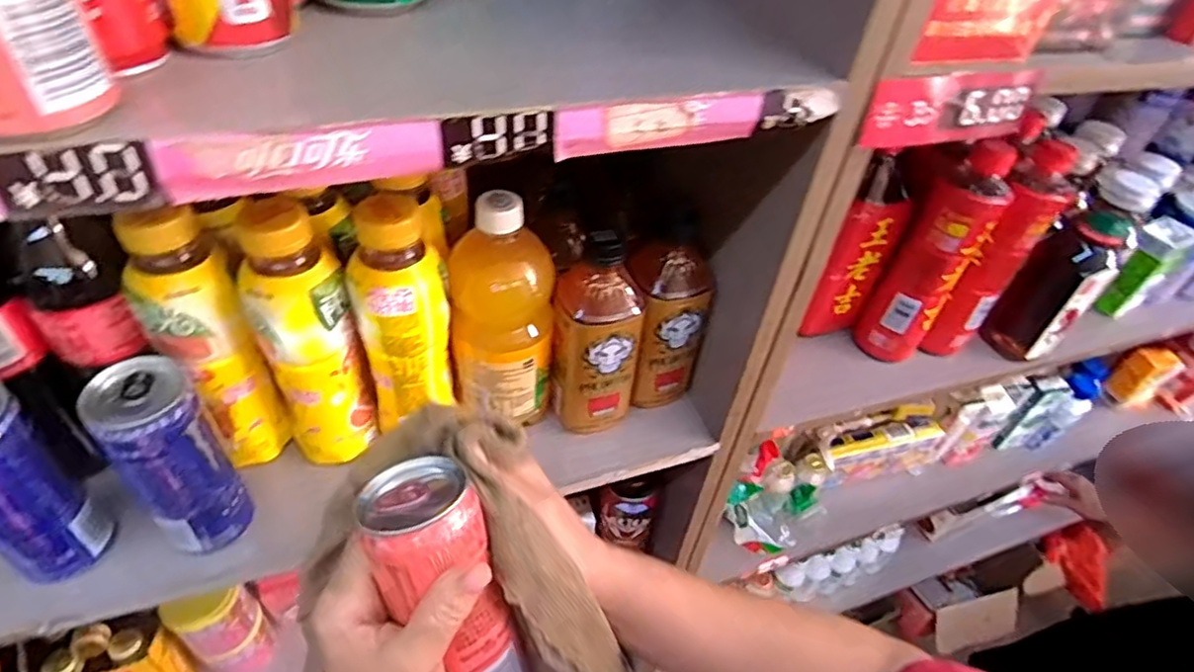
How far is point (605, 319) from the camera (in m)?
0.481
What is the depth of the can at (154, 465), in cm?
41.8
